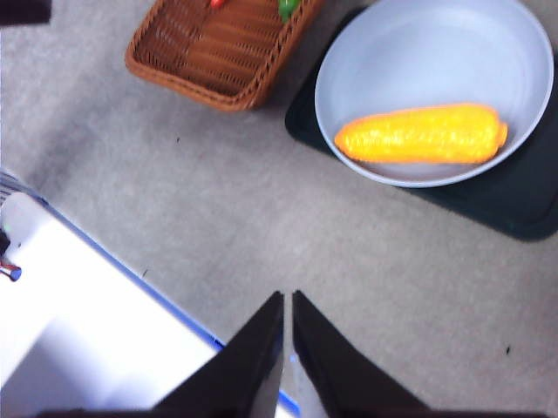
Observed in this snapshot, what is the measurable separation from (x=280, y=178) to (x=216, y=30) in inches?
8.43

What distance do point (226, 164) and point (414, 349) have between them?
0.262m

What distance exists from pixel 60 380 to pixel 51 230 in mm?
180

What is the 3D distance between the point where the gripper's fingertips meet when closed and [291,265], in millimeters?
250

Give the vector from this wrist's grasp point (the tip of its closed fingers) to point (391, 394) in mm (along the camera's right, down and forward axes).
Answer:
(17, 3, -55)

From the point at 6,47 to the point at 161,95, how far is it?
0.380m

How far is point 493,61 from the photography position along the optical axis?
14.05 inches

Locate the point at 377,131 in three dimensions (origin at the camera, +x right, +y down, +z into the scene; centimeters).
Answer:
(7.8, -6.5, 33.6)

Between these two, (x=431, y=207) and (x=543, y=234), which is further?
(x=431, y=207)

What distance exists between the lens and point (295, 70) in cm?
43.9

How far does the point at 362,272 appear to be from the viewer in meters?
0.347

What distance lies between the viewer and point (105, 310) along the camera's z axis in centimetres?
42.6

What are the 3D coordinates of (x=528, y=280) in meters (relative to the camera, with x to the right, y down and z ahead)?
(0.185, 0.056, 0.302)

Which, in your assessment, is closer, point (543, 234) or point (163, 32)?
point (543, 234)

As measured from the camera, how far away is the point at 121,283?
1.410 feet

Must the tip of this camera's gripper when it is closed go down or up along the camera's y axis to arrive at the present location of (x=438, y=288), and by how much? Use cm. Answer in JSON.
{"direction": "down", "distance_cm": 3.7}

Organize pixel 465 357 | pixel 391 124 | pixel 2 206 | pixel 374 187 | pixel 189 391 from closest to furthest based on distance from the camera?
1. pixel 189 391
2. pixel 465 357
3. pixel 391 124
4. pixel 374 187
5. pixel 2 206

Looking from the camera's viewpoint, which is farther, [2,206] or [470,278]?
[2,206]

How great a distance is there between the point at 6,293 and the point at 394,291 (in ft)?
1.512

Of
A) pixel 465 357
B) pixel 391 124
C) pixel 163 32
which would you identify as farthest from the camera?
pixel 163 32

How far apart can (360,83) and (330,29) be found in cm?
8.9

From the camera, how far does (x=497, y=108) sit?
0.344 metres

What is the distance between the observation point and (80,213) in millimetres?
485

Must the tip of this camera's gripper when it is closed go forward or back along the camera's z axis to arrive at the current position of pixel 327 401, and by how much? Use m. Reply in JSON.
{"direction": "back", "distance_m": 0.055}

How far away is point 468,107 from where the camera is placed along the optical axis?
312 mm

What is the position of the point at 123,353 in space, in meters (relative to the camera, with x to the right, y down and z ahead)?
(-0.165, 0.149, 0.401)

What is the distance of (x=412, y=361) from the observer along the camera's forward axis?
1.024 ft
